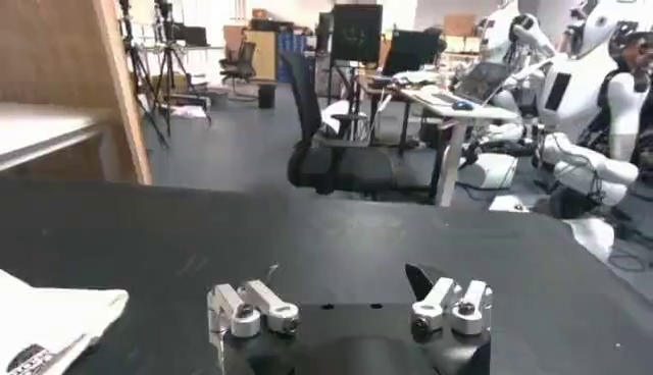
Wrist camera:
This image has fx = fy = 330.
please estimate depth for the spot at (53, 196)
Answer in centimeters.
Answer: I'd estimate 55.9 centimeters.
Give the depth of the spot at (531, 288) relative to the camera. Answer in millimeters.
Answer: That's 404 millimeters.
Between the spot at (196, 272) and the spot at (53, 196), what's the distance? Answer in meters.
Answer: Estimated: 0.358 meters.
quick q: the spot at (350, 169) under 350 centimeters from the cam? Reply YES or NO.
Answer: YES.
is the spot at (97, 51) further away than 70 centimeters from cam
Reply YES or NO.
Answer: YES.
